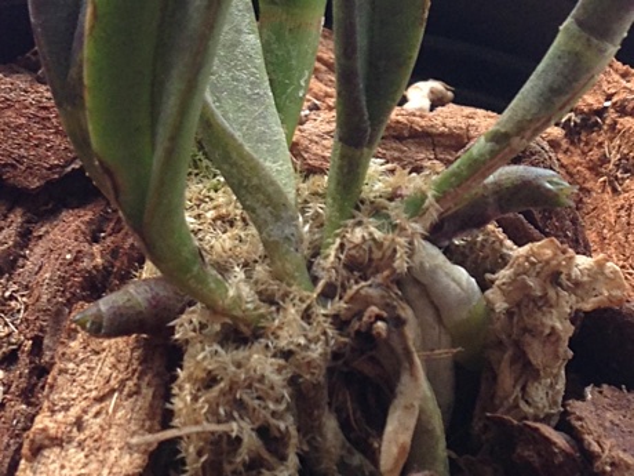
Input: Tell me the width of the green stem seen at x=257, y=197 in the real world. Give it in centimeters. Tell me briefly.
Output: Measured across, the green stem seen at x=257, y=197 comes to 0.6 centimeters.
